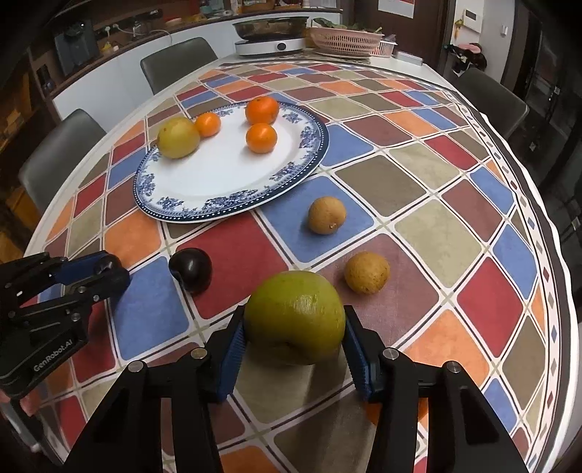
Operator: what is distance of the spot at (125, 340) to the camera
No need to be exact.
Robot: 12 cm
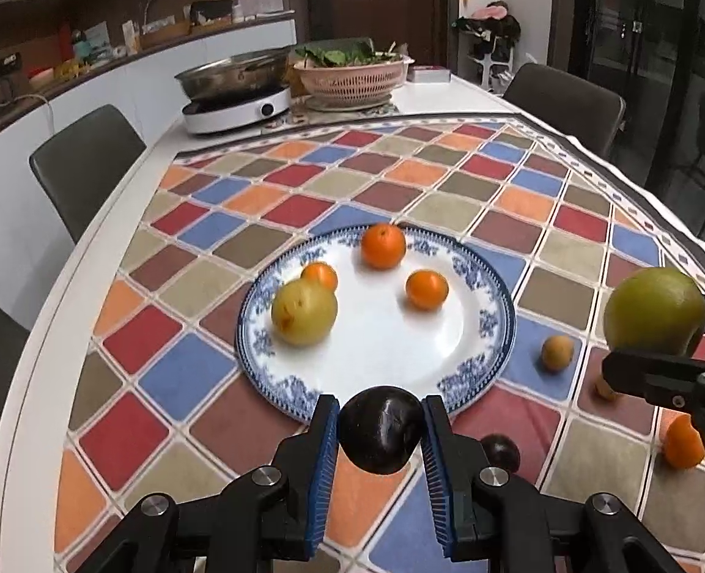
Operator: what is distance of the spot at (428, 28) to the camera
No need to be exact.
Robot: 198 cm
